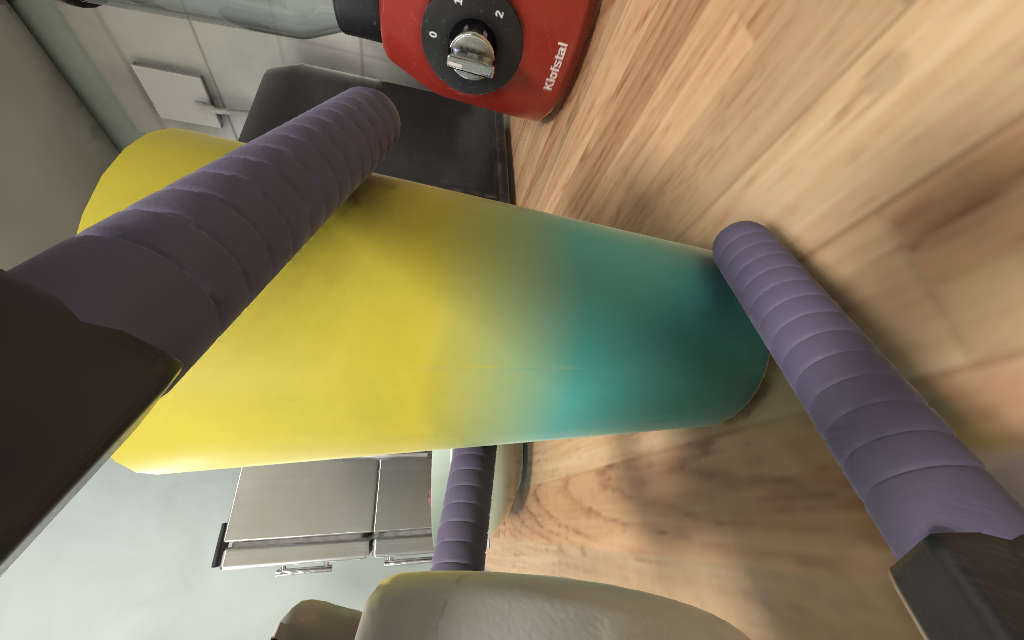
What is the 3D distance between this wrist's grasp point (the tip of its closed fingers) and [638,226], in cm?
9.4

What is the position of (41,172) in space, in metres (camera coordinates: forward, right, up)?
(0.507, -0.615, 0.193)

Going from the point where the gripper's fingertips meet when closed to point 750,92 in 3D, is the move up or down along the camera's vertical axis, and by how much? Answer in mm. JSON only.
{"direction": "up", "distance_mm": 64}

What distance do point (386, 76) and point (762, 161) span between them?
57.2cm

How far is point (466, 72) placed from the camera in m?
0.275

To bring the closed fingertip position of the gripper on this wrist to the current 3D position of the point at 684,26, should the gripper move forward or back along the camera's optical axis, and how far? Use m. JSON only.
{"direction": "forward", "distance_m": 0.041}

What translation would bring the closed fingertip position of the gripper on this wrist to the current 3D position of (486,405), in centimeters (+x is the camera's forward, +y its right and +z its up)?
(-4.1, -1.4, -4.1)

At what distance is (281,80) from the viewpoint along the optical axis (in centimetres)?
44.3

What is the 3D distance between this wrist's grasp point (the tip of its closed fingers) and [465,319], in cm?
5.6

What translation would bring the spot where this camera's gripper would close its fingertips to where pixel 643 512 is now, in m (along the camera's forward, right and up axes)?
(0.045, 0.055, -0.111)

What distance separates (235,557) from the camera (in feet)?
3.289

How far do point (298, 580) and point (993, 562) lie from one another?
6.913 feet

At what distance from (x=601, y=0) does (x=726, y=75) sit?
174 millimetres

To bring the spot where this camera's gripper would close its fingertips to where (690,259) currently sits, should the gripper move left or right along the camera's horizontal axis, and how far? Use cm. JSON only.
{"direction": "right", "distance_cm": 5.0}

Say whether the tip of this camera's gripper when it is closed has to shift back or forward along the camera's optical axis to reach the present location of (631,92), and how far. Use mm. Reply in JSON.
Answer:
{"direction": "forward", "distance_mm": 83}

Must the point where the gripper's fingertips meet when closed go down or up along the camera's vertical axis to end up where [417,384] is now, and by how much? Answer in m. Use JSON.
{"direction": "down", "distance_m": 0.034}

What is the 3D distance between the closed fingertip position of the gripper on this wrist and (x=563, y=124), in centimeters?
24.0

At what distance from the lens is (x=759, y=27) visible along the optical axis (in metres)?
0.140

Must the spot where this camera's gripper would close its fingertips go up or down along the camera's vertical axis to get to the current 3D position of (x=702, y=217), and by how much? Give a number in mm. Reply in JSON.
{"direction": "up", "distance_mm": 23}

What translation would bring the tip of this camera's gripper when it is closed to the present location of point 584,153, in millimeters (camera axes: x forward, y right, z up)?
(141, 45, 101)
